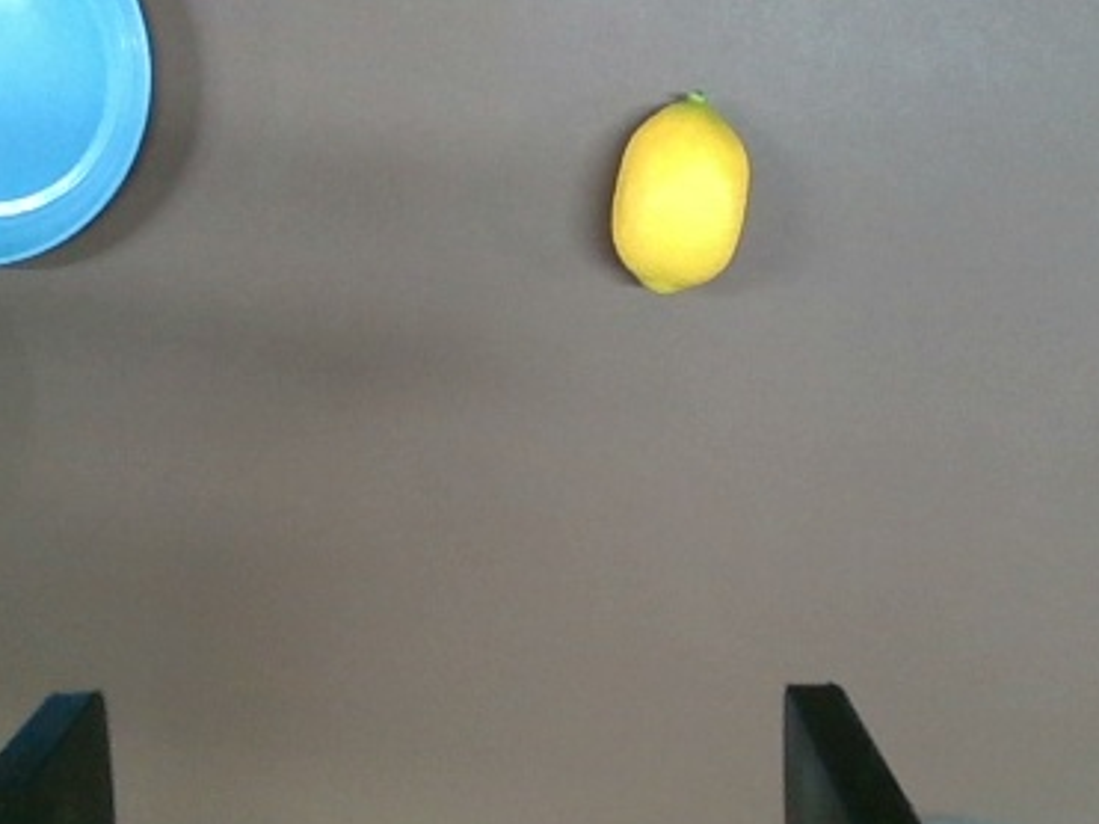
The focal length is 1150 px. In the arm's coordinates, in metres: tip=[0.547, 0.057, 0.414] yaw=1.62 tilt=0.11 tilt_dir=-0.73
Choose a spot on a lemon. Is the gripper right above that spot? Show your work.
Lemon: at (679, 200)
Where the gripper would land: (558, 244)
Offset right in the image ≈ 0.057 m
Offset up in the image ≈ 0.029 m
Image right, in the arm's axes = (cos(yaw), sin(yaw)) = (cos(1.62), sin(1.62)) = (-0.049, 0.999)
Image up, in the arm's axes = (-sin(yaw), cos(yaw)) = (-0.999, -0.049)
Move = offset right * image right + offset up * image up = 0.057 * (-0.049, 0.999) + 0.029 * (-0.999, -0.049) = (-0.032, 0.056) m
Target = tip + move = (0.547, 0.057) + (-0.032, 0.056) = (0.515, 0.113) m
Length of the move = sqrt((-0.032)^2 + 0.056^2) = 0.064 m
Lined up (within 0.02 m)? 0.064 >= 0.02, so no
